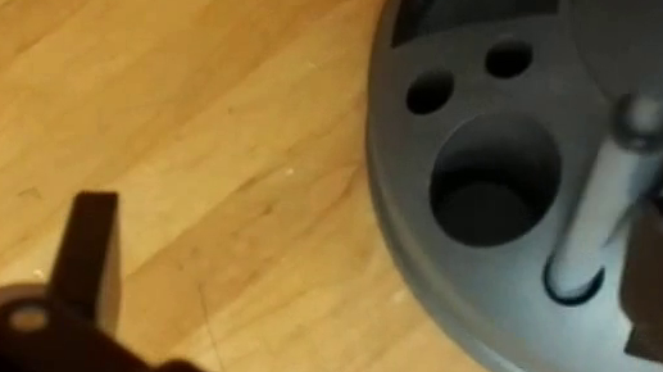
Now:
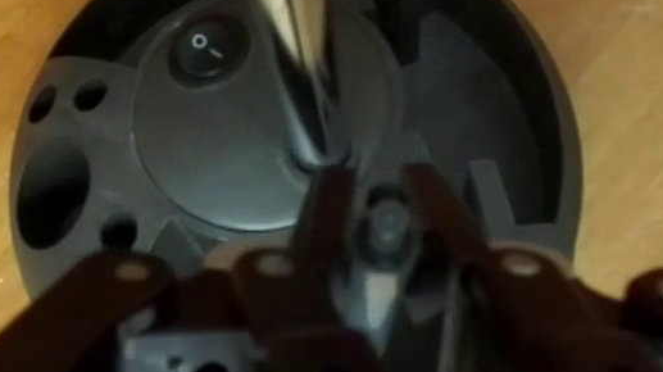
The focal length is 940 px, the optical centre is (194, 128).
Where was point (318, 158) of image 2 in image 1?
out of view
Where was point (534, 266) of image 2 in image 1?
on the gripper
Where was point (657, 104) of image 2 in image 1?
out of view
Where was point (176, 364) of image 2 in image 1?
on the gripper
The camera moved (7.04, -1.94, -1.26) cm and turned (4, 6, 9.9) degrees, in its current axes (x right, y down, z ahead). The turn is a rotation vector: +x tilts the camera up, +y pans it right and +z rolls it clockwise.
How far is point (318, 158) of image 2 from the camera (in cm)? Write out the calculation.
Match in image 1: out of view, so can't triangulate
Depth ≈ 20.3 cm
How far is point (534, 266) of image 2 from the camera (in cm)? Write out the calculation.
Match in image 1: it moves with the camera, so can't triangulate
Depth ≈ 12.9 cm
